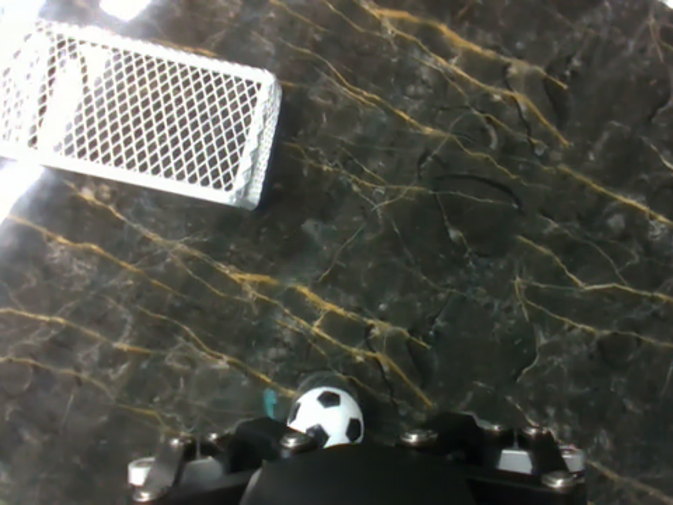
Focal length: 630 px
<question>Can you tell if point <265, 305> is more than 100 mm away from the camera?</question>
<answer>Yes</answer>
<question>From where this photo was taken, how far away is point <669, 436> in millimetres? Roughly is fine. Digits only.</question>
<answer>317</answer>
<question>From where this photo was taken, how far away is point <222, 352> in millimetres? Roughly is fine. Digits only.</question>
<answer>314</answer>
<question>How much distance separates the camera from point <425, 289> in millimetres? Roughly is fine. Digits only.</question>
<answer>315</answer>
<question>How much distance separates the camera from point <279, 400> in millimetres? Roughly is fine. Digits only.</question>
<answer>315</answer>
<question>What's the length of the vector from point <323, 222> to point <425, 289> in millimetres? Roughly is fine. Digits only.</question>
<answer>61</answer>
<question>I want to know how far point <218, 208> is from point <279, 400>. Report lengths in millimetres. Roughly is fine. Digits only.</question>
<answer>99</answer>
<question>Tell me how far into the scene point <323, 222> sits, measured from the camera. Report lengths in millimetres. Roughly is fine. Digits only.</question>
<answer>314</answer>
